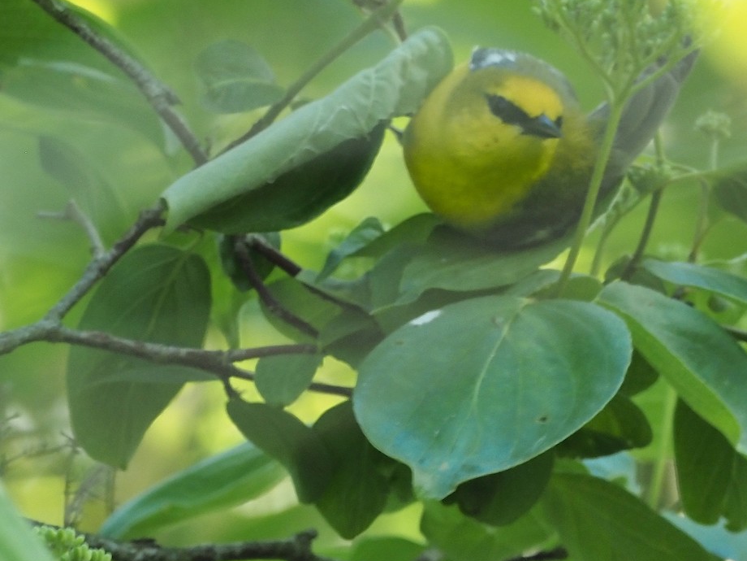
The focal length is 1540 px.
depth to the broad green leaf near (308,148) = 35.7 cm
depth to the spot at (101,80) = 44.4 cm
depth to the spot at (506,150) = 38.4 cm
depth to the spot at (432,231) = 40.1 cm
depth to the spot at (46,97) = 45.5 cm
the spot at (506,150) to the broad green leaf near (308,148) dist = 5.3 cm
